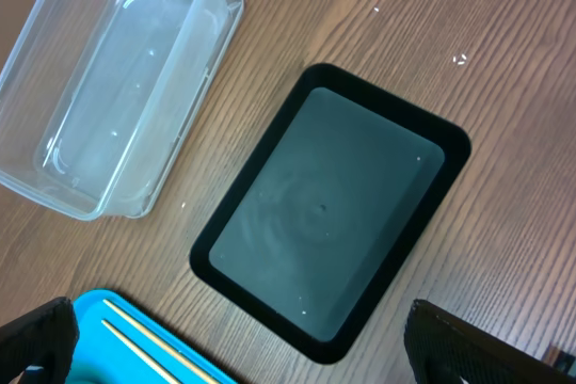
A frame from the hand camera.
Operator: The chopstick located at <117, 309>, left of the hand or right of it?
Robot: left
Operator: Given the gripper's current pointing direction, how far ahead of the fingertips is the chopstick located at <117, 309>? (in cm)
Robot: 24.5
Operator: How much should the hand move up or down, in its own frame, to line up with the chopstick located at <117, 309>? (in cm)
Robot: down by 23.2
